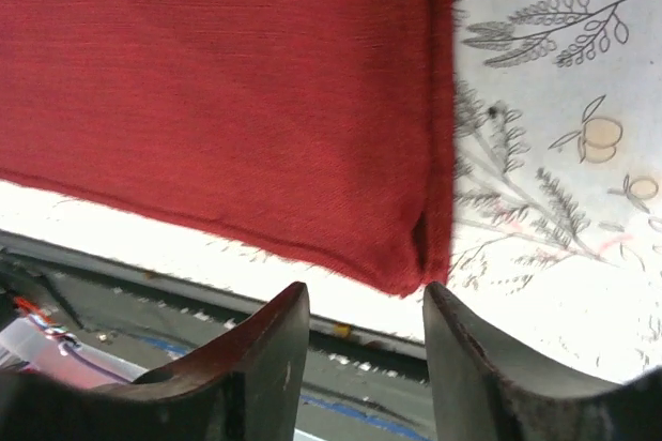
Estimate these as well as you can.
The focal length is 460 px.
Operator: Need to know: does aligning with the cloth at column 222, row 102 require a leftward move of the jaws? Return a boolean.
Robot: True
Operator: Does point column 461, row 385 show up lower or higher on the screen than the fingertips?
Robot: Lower
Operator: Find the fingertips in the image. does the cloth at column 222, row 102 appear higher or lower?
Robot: Higher
